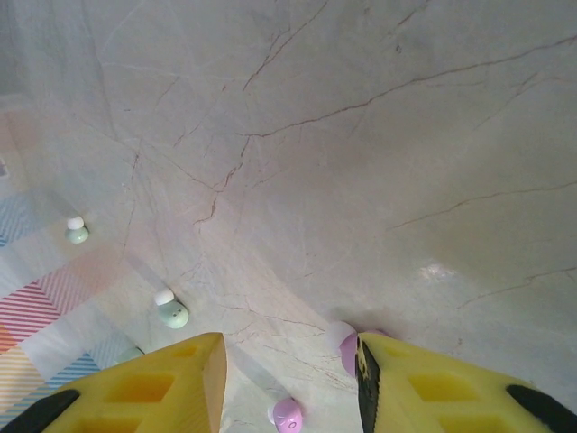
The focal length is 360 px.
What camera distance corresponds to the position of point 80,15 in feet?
0.485

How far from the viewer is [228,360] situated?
228 millimetres

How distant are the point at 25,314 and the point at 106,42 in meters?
0.719

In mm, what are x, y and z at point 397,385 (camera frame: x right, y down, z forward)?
(21, 31, 64)

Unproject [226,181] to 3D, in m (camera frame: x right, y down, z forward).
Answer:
(-0.023, -0.014, 0.139)

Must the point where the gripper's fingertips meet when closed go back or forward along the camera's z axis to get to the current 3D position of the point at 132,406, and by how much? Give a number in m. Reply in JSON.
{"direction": "back", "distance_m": 0.034}

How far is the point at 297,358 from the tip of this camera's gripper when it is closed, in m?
0.084

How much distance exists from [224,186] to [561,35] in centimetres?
11.0

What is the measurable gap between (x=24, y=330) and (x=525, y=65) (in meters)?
0.834

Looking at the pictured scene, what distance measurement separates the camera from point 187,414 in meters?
0.062

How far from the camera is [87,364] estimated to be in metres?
0.699

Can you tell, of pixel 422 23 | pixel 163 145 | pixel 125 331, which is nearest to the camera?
pixel 422 23

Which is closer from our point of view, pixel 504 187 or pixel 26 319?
pixel 504 187

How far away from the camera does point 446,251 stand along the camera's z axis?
0.093 meters

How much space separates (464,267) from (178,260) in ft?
0.509

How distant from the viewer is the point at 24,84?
0.734 feet

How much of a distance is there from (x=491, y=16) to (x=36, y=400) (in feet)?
2.747

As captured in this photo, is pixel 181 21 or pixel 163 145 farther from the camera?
pixel 163 145

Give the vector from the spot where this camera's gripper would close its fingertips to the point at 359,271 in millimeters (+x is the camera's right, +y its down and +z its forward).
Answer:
(23, -18, 24)

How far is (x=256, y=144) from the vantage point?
0.119m

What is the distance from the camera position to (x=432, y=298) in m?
0.104

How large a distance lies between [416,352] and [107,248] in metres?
0.261

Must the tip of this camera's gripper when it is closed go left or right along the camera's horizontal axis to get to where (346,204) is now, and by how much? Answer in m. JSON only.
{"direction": "right", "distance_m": 0.017}

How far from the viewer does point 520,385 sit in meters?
0.064

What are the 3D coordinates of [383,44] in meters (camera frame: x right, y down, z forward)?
(0.022, -0.039, 0.079)

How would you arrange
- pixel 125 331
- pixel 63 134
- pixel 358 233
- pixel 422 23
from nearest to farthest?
pixel 422 23, pixel 358 233, pixel 63 134, pixel 125 331
